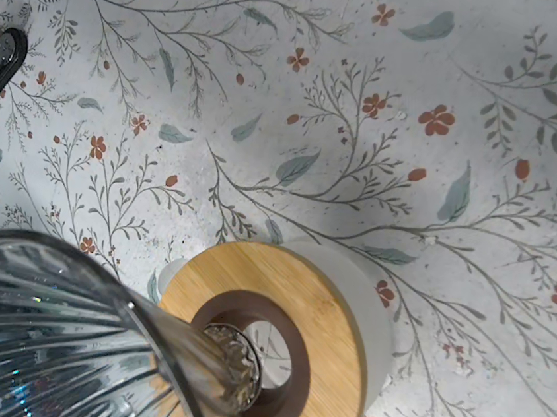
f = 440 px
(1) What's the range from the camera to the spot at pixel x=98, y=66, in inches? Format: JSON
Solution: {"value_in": 14.3}
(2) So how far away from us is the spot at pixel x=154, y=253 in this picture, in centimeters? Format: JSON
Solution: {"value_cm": 32.7}
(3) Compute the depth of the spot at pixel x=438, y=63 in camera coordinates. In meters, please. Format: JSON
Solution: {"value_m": 0.263}
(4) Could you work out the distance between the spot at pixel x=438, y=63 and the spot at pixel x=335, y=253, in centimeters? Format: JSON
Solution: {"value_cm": 11.4}
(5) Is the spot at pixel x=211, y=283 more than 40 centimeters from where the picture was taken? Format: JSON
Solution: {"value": false}
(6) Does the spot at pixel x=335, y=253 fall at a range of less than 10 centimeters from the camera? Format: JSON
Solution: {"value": false}
